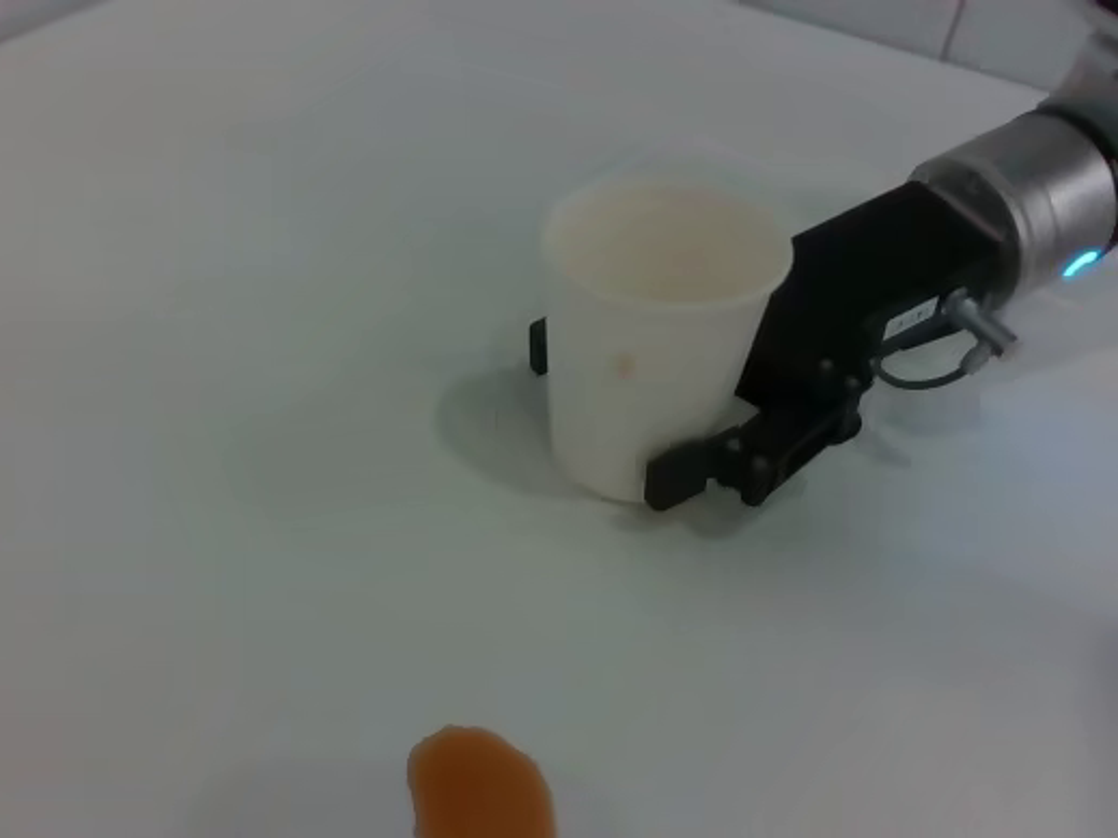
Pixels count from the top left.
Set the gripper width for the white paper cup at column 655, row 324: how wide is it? The white paper cup at column 655, row 324: about 6.2 centimetres.
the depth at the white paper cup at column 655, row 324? It's roughly 36.7 centimetres from the lens.
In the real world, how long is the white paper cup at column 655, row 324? That's around 9.8 centimetres.
